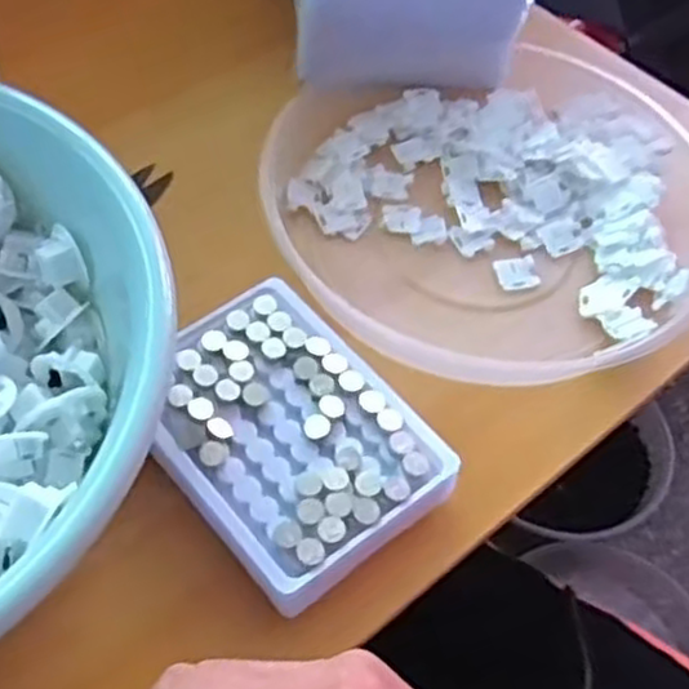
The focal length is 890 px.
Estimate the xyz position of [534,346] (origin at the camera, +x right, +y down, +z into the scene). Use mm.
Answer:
(100, 2, 488)

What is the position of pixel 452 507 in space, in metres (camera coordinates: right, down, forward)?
(0.051, 0.079, 0.437)

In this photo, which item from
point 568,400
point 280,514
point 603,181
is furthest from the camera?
point 603,181

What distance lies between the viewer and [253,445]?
1.334ft

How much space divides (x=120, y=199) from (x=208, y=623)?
0.193 metres

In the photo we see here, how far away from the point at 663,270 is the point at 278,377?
234 millimetres

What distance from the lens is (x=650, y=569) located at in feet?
3.355

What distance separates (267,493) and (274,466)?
14mm

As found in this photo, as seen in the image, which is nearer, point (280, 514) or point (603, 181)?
point (280, 514)

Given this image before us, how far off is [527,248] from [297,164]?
14.3 centimetres

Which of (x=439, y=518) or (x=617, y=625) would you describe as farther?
(x=617, y=625)

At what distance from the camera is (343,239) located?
1.715ft

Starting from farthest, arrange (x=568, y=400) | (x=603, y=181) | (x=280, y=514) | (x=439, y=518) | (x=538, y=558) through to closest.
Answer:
(x=538, y=558) → (x=603, y=181) → (x=568, y=400) → (x=439, y=518) → (x=280, y=514)

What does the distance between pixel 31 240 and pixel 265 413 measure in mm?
142

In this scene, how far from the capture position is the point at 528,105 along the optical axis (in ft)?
1.886

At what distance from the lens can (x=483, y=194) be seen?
1.807 feet

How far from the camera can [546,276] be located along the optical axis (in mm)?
524

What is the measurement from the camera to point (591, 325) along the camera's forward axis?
1.650 ft

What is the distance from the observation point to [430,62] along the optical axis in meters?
0.580

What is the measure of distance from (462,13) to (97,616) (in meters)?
0.410

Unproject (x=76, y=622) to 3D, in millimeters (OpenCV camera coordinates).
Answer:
(-119, 123, 383)

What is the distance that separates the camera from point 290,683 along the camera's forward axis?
0.253m

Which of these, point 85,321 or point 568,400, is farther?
point 568,400
